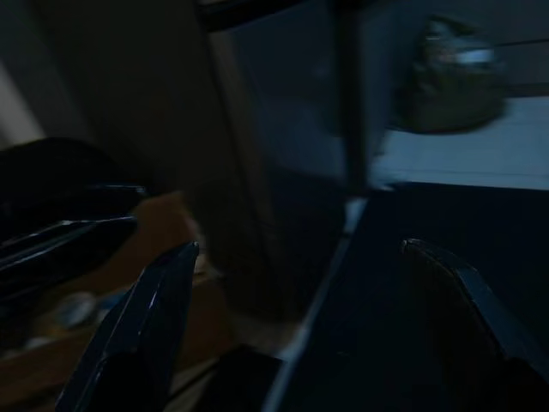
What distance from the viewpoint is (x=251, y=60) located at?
0.580 metres

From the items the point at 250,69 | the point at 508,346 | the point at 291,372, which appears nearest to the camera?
the point at 508,346

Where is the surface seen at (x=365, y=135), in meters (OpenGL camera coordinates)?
(0.302, 0.213, -1.145)

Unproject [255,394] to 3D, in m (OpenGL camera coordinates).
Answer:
(-0.044, -0.453, -0.802)

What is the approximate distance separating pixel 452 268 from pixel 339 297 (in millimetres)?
916

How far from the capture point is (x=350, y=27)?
93.5 cm

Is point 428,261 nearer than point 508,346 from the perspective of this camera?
No

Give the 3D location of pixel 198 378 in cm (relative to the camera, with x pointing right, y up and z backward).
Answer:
(-18.9, -44.6, -86.2)

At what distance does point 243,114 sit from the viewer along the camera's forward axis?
61.3 centimetres

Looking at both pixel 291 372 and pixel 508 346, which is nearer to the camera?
pixel 508 346

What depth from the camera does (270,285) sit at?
850mm

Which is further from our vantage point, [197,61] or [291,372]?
[291,372]

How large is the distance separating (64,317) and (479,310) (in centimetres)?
68.0

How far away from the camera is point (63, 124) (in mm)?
874

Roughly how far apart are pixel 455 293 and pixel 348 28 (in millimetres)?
993

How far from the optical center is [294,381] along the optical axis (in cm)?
80.0

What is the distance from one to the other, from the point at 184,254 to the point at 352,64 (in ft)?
3.263

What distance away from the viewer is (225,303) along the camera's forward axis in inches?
19.36

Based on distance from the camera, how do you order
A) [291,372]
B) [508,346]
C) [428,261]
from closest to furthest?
1. [508,346]
2. [428,261]
3. [291,372]

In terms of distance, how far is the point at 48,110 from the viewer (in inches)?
33.74

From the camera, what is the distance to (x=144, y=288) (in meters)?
0.079

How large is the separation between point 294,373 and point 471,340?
0.835 meters

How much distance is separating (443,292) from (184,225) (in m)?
0.636
